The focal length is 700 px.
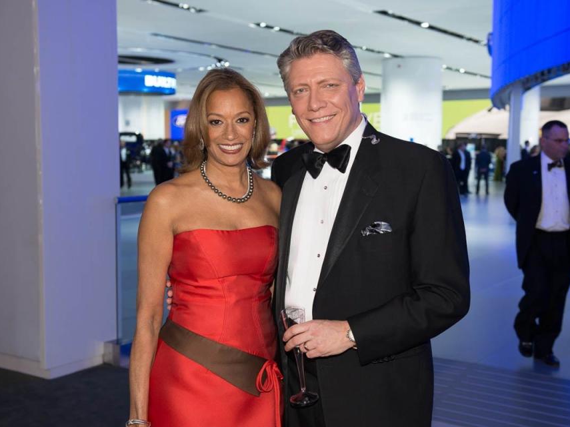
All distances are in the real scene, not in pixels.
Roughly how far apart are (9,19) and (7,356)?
7.40 ft

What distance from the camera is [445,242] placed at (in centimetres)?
169

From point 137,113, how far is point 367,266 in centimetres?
3740

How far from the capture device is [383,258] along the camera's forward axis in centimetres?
176

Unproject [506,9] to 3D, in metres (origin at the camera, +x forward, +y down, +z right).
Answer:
(12.32, -3.57, 3.88)

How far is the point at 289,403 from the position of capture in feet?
6.59

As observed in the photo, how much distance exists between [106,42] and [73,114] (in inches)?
23.0

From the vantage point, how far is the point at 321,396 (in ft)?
6.04

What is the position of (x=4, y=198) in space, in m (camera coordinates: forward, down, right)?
(4.73, -0.10, -1.89)

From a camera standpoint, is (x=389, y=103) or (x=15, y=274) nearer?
(x=15, y=274)

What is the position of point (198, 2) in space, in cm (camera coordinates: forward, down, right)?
(1531, -460, -189)

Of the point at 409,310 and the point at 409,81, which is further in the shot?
the point at 409,81

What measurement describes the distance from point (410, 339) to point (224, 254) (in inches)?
28.8

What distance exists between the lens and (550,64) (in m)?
10.1

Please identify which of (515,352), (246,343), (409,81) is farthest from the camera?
(409,81)

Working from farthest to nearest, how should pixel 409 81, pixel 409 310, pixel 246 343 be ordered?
pixel 409 81
pixel 246 343
pixel 409 310

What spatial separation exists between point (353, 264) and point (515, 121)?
17.1m

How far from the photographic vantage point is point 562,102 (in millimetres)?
34681

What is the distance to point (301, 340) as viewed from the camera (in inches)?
65.9

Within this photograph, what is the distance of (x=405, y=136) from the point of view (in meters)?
25.3

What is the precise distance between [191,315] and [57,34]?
2.98m

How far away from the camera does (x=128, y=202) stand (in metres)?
4.97

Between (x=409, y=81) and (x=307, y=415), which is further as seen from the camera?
(x=409, y=81)
